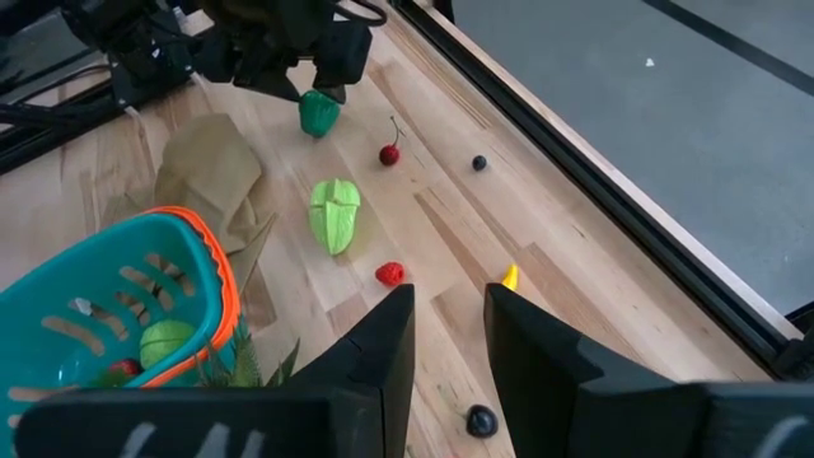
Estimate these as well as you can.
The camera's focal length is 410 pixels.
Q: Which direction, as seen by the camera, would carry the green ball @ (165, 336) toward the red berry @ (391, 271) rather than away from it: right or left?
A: right
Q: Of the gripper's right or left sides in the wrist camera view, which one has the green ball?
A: left
